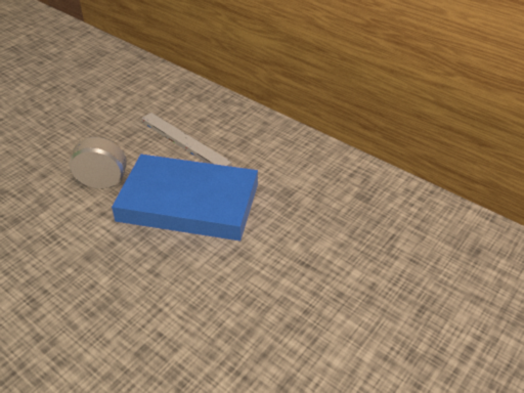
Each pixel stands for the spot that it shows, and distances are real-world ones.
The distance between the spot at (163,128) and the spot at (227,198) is 9.4 inches.
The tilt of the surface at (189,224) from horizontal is 90 degrees.
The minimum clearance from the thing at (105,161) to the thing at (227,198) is 0.4 inches.
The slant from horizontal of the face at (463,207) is 0 degrees.
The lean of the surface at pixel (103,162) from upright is 0 degrees.
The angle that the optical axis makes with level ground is 44 degrees.
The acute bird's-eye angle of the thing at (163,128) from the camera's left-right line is 42 degrees.
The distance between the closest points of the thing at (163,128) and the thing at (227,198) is 0.6 inches.
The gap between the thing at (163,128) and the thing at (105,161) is 4.5 inches.
